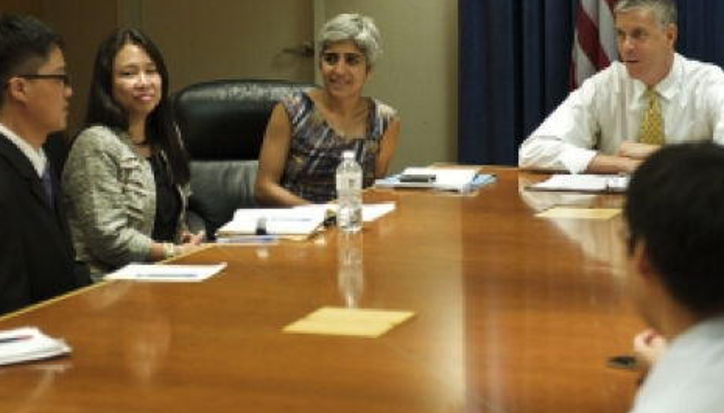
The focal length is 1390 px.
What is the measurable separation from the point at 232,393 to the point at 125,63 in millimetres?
2213

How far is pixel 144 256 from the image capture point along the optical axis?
4.01 metres

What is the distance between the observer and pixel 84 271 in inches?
150

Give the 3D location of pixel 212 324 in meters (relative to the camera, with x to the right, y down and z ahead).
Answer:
(-0.29, 0.23, 2.70)

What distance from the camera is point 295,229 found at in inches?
148

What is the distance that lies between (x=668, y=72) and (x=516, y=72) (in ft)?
5.20

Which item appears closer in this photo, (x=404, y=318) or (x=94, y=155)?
(x=404, y=318)

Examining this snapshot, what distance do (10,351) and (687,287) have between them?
1.22 m

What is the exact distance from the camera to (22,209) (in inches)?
130

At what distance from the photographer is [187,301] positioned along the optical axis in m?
2.94

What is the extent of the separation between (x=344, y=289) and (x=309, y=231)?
70 cm

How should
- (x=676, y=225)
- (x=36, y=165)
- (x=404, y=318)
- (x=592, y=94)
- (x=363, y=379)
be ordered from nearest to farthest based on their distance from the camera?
(x=676, y=225)
(x=363, y=379)
(x=404, y=318)
(x=36, y=165)
(x=592, y=94)

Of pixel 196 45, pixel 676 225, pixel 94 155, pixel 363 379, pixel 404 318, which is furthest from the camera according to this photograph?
pixel 196 45

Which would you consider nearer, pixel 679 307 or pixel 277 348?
pixel 679 307

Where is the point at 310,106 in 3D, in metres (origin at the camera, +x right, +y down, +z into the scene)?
(-0.18, -0.36, 4.95)

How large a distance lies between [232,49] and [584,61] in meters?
2.03

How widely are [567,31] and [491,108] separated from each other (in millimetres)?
528

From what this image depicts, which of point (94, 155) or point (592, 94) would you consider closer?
point (94, 155)

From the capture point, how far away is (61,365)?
239 cm

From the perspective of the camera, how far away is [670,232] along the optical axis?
1739mm

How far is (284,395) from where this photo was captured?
2193 mm

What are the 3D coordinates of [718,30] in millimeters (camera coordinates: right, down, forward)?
(1535, -758, 6046)

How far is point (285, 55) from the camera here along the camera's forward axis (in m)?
7.23
